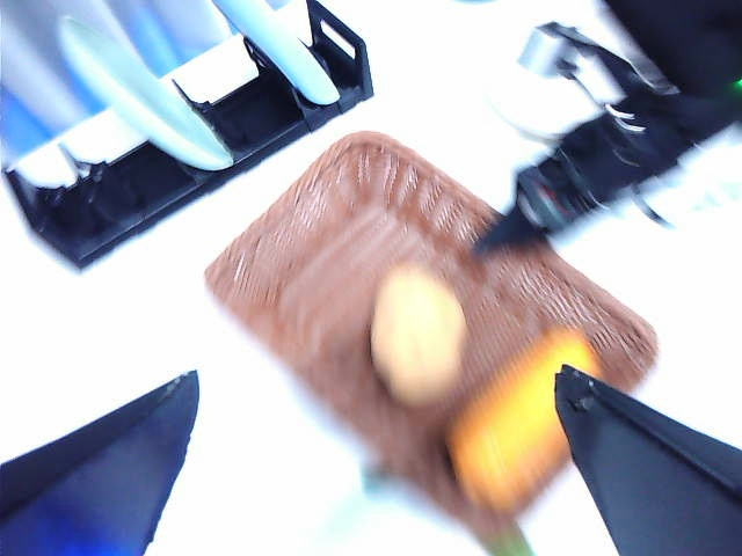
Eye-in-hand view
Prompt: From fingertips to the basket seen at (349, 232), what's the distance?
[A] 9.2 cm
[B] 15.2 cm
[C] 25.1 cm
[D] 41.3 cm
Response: [D]

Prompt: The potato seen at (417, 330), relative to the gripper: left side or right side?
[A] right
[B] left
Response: [A]

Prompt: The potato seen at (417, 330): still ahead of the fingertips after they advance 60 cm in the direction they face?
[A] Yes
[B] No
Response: [B]

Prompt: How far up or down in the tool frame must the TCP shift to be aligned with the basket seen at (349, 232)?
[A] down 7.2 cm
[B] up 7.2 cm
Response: [A]

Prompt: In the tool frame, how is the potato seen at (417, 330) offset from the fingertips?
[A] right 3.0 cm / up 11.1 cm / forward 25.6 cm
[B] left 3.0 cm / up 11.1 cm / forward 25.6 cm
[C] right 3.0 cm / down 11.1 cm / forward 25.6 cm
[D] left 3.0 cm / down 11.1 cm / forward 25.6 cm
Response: [C]

